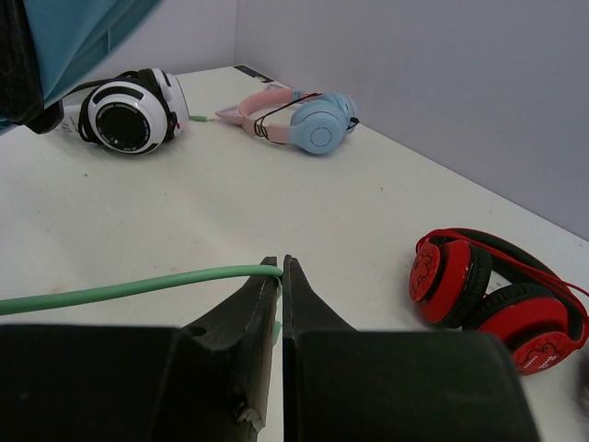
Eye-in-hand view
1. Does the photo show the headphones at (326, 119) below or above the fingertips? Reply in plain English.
The headphones at (326, 119) appears above the fingertips in the photo.
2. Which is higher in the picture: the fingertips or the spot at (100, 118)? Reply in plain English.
In the picture, the spot at (100, 118) appears higher than the fingertips.
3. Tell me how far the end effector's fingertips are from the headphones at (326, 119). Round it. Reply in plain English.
The straight-line distance between the gripper tips and the headphones at (326, 119) is 44 centimetres.
